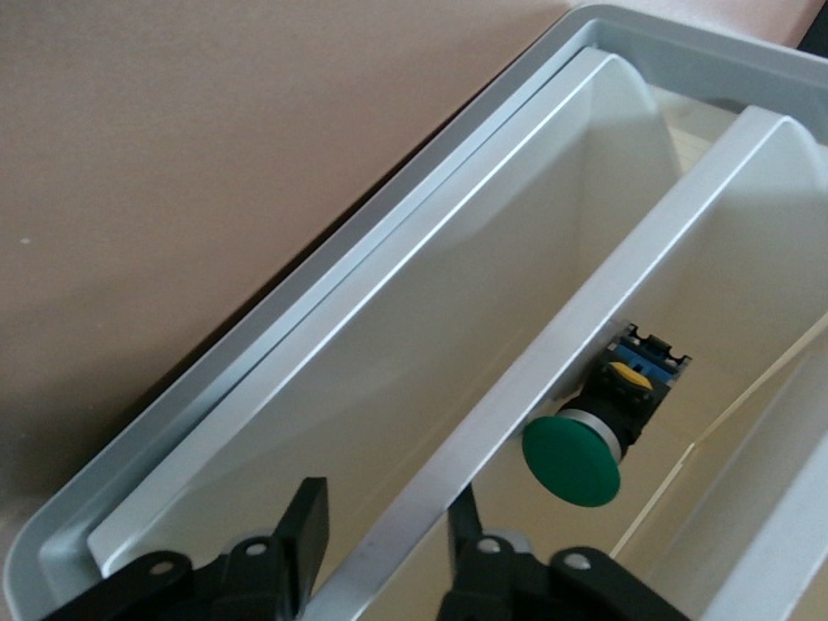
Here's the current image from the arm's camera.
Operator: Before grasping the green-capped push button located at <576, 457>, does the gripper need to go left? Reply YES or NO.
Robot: NO
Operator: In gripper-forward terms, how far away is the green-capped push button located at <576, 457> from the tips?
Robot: Approx. 0.033 m.
